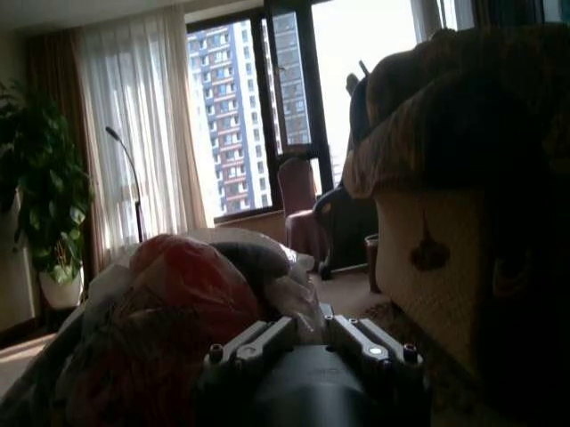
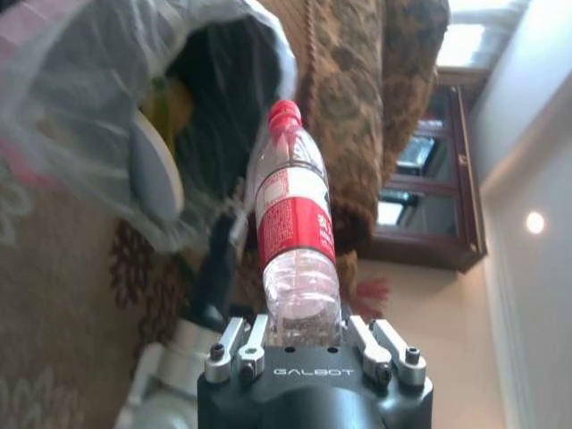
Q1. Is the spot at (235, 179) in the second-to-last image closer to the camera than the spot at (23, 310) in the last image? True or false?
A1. false

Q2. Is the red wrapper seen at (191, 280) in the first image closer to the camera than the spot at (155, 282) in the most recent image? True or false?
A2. true

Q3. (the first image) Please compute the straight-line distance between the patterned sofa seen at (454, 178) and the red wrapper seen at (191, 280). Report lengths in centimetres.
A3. 66 centimetres

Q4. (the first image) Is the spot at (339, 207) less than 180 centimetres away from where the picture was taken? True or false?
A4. false

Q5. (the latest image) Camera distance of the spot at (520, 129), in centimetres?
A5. 234 centimetres

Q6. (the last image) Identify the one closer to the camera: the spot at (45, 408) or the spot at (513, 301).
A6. the spot at (45, 408)

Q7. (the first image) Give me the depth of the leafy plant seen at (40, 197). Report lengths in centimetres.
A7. 235 centimetres

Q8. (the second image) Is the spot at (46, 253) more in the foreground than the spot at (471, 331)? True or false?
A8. true

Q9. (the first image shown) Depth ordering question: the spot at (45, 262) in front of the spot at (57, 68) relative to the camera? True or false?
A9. true

